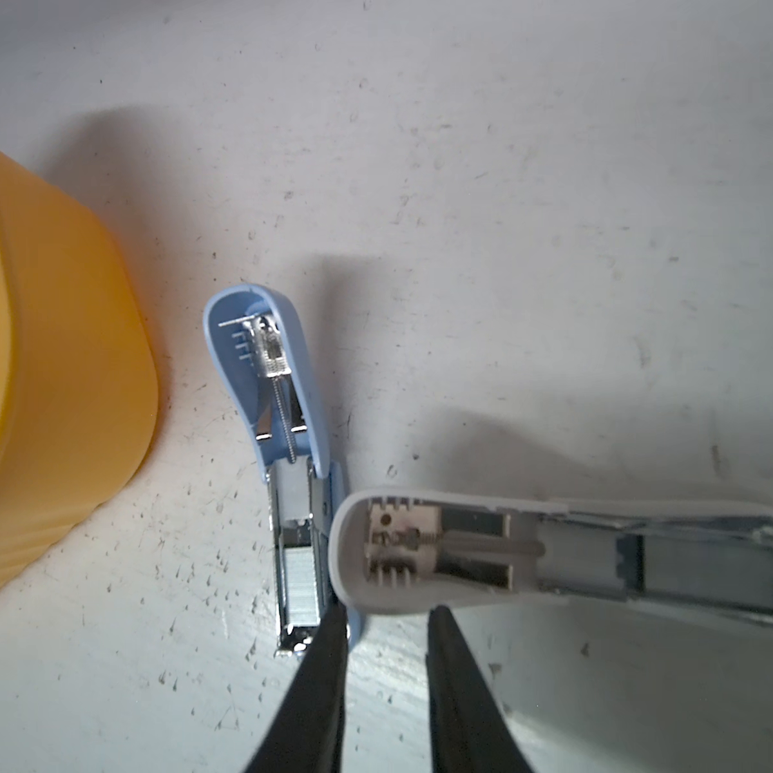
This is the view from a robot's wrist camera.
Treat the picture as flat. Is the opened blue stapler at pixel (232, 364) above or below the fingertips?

Above

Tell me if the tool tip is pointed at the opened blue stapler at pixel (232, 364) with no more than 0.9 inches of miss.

Nope

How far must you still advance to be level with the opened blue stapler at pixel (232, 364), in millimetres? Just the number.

61

